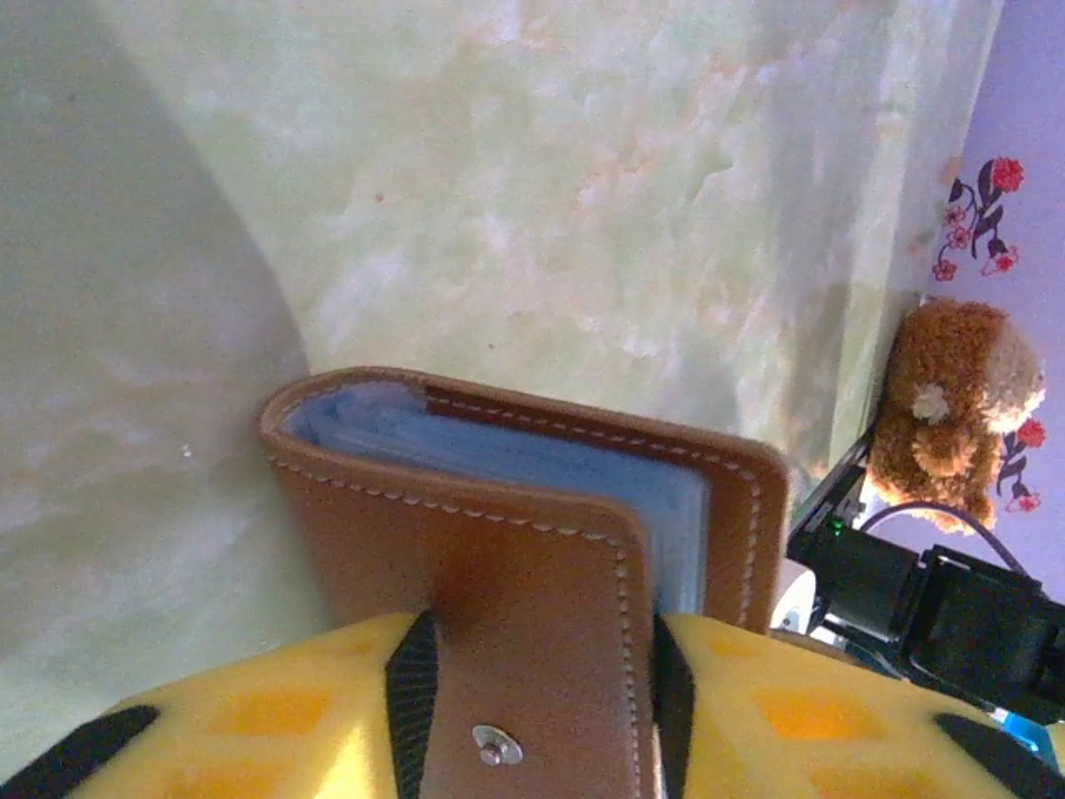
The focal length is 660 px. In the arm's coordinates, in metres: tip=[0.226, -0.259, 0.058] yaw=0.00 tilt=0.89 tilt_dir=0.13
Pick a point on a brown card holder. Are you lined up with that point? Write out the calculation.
Brown card holder: pixel (530, 575)
Spot straight below the gripper: (540, 603)
Error right in the picture: about -0.005 m
Error up in the picture: about 0.010 m
Picture right, in the arm's axes = (cos(yaw), sin(yaw)) = (cos(0.00), sin(0.00)) = (1.000, 0.000)
Picture up, in the arm's axes = (-sin(yaw), cos(yaw)) = (0.000, 1.000)
Move = error right * picture right + error up * picture up = -0.005 * (1.000, 0.000) + 0.010 * (0.000, 1.000) = (-0.005, 0.010) m
Goal = tip + move = (0.226, -0.259) + (-0.005, 0.010) = (0.221, -0.249) m
Length of the move = sqrt((-0.005)^2 + 0.010^2) = 0.011 m
Lined up (within 0.02 m)? 0.011 < 0.02, so yes
